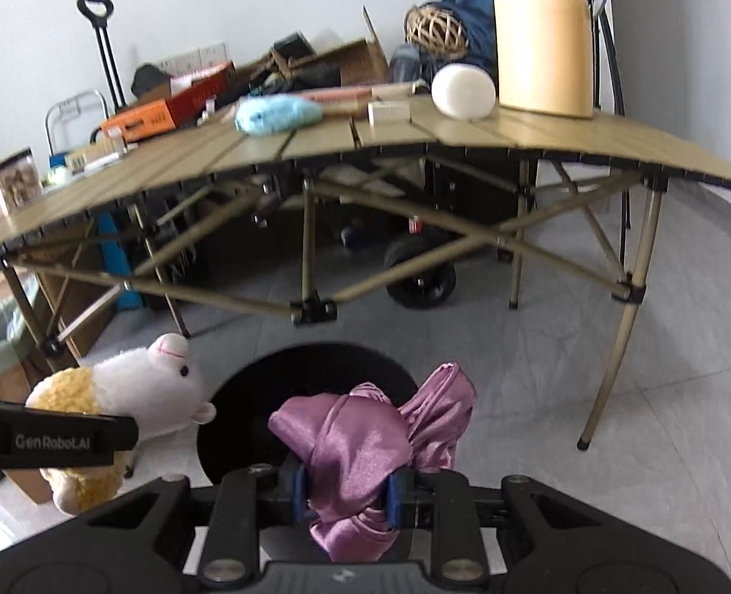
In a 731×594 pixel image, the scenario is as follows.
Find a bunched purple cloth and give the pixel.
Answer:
[366,442]

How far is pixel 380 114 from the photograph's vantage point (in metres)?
0.396

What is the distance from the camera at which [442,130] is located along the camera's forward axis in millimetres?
328

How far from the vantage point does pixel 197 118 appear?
0.842 m

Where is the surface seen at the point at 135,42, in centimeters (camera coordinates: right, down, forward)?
(-77.2, -93.5, 104.1)

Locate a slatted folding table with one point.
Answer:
(535,138)

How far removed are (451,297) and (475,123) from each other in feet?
2.216

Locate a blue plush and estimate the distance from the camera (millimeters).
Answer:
(276,116), 381 millimeters

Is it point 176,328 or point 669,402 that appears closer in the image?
point 669,402

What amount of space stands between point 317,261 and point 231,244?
0.411 m

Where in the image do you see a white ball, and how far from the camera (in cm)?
[462,91], 36.9 cm

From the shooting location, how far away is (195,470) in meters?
0.620

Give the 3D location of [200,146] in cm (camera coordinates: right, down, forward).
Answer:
(-19.2, -18.5, 43.3)

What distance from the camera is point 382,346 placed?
2.849 ft

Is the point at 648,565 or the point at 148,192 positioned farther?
the point at 148,192

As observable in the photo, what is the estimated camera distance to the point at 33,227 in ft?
0.924

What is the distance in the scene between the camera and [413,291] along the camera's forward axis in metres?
0.953

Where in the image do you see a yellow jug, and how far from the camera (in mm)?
(543, 40), 417 mm

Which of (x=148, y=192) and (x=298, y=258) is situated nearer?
(x=148, y=192)

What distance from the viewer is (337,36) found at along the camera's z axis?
1.027m

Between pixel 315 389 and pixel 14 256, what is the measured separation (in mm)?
436

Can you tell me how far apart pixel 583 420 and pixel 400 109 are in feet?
1.973
